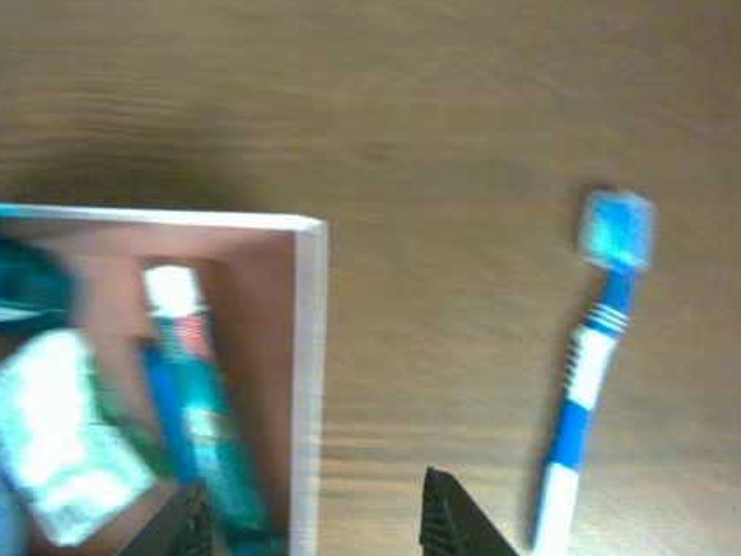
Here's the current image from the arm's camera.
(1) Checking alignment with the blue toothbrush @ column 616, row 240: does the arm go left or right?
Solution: right
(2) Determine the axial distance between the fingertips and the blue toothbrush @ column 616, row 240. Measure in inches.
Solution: 8.1 in
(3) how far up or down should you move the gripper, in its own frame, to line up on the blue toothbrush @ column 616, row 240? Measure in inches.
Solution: down 0.8 in
